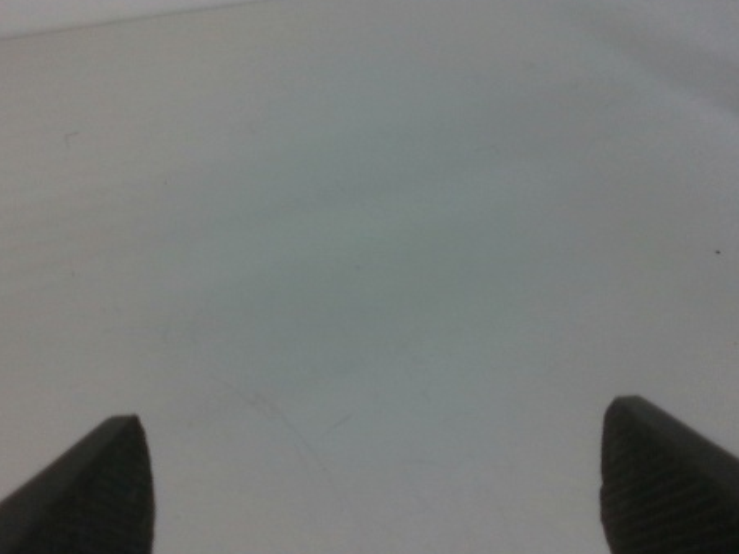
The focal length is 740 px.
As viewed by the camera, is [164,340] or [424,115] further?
[424,115]

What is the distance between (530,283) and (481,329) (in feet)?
0.158

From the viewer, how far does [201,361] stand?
1.283ft

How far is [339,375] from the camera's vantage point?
0.392 meters

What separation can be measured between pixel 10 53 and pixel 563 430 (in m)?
0.470

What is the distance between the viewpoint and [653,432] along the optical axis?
10.3cm

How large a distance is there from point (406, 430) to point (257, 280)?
12.6 centimetres

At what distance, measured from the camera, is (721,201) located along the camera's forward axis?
49.7cm

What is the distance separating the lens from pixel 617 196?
0.494m

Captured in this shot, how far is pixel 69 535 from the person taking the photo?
0.087 metres

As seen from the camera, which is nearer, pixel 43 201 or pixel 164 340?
pixel 164 340

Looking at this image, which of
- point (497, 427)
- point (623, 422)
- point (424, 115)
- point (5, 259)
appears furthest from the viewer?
point (424, 115)

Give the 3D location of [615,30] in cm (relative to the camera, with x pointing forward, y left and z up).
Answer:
(62.9, -20.8, 20.9)

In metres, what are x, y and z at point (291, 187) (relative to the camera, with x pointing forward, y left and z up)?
(0.483, 0.051, 0.059)

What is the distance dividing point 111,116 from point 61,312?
6.72 inches

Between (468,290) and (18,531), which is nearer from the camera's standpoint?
(18,531)

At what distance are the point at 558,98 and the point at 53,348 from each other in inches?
15.52

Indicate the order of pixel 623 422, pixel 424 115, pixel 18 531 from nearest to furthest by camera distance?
pixel 18 531 < pixel 623 422 < pixel 424 115

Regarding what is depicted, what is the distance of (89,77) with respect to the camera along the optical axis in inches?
21.22

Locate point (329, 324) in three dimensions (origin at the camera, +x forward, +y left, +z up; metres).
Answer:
(0.412, 0.022, -0.026)

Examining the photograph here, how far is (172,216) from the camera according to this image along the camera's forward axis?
0.458 meters

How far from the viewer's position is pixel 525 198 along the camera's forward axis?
0.489 metres

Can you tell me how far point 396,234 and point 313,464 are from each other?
16.2 cm
